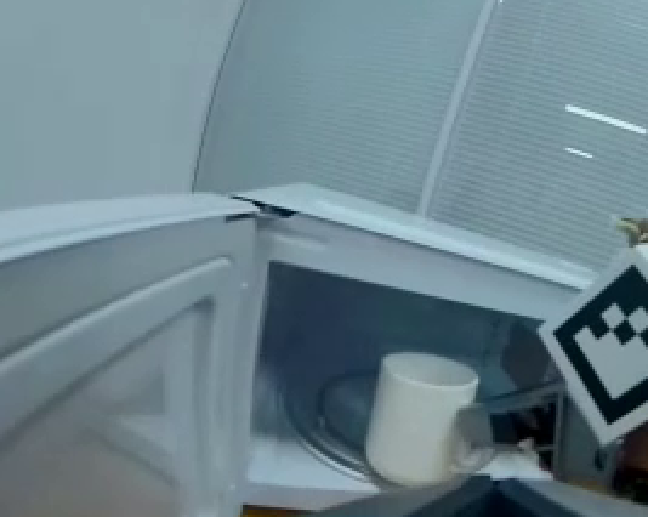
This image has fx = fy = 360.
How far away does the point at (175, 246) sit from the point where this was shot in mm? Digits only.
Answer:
150
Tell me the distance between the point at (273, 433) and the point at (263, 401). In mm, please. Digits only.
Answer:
46
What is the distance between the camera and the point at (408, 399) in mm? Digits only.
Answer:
275
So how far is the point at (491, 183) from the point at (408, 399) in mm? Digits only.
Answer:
873
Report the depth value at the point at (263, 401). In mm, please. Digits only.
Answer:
380
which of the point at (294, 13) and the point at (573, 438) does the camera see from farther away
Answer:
point at (294, 13)
